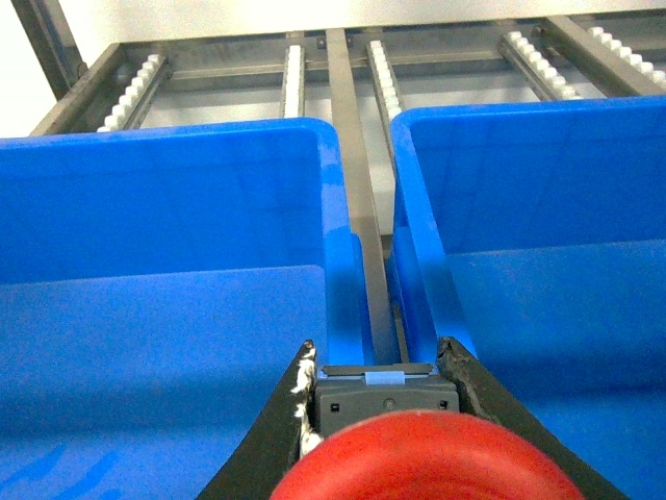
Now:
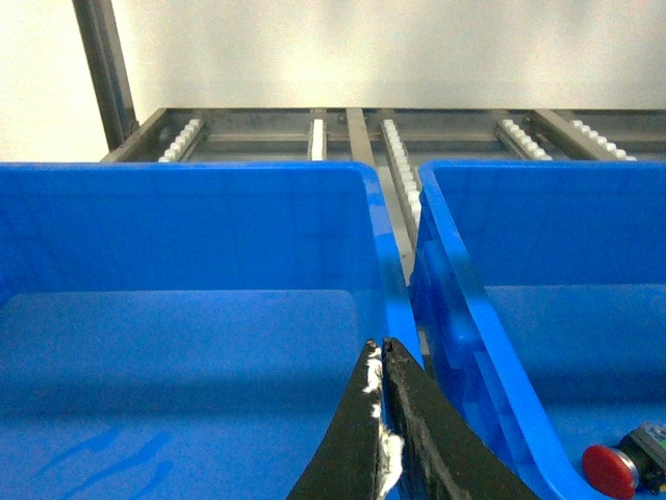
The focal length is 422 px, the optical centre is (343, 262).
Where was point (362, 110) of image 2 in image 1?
[345, 31]
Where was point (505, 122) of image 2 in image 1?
[511, 35]
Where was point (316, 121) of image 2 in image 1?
[293, 48]
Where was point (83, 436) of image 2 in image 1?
[20, 463]
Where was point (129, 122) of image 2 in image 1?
[74, 64]
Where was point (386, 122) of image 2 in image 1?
[373, 44]
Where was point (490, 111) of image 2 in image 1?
[495, 23]
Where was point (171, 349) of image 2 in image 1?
[120, 349]
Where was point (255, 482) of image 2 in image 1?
out of view
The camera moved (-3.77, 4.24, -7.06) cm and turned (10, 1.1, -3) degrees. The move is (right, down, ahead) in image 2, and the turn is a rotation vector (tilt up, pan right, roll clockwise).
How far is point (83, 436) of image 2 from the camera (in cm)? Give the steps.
Same point in image 1: (20, 463)
Lens distortion: small
Corrected for the turn = (20, 463) rotated by (-10, -1.1, 3) degrees = (-42, 546)
Parallax in x = -42 − 83 = -125 px
Pixels from centre = -42 − 343 = -385 px
Depth = (focal length × move right − pixels from centre × move ahead) / parallax = (422 × (-3.77) − (-385) × (-7.06)) / (-125) = (-1590.94 − 2718.1) / (-125) = -4309.04 / (-125) = 34.5 cm
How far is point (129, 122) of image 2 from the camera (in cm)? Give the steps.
Same point in image 1: (74, 64)
Lens distortion: small
Corrected for the turn = (74, 64) rotated by (-10, -1.1, 3) degrees = (89, 133)
Parallax in x = 89 − 129 = -40 px
Pixels from centre = 89 − 343 = -254 px
Depth = (focal length × move right − pixels from centre × move ahead) / parallax = (422 × (-3.77) − (-254) × (-7.06)) / (-40) = (-1590.94 − 1793.24) / (-40) = -3384.18 / (-40) = 84.6 cm
